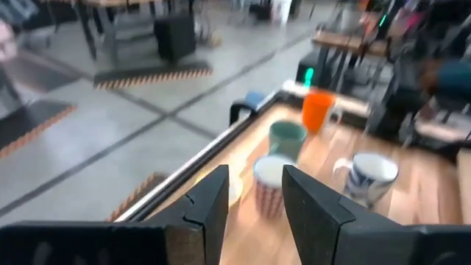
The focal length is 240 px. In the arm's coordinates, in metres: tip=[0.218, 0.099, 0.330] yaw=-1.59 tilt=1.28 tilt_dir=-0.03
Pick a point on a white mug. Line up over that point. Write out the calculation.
White mug: pixel (373, 170)
Spot straight below the gripper: below the picture
Error right in the picture ~ 0.258 m
Error up in the picture ~ 0.252 m
Picture right, in the arm's axes = (cos(yaw), sin(yaw)) = (cos(-1.59), sin(-1.59)) = (-0.019, -1.000)
Picture up, in the arm's axes = (-sin(yaw), cos(yaw)) = (1.000, -0.019)
Move = error right * picture right + error up * picture up = 0.258 * (-0.019, -1.000) + 0.252 * (1.000, -0.019) = (0.247, -0.263) m
Target = tip + move = (0.218, 0.099) + (0.247, -0.263) = (0.465, -0.164) m
Length of the move = sqrt(0.247**2 + (-0.263)**2) = 0.361 m
Lined up before moving (within 0.02 m)? 0.361 >= 0.02, so no
